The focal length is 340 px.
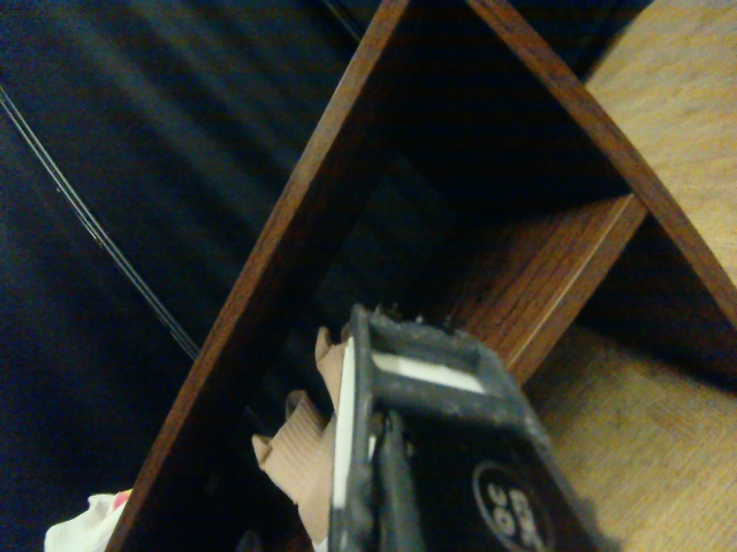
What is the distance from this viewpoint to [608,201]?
0.152 m

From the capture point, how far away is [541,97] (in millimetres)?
139

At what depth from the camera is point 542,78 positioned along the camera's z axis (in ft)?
0.430

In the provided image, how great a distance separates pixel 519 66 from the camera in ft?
0.441

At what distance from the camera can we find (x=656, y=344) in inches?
8.19
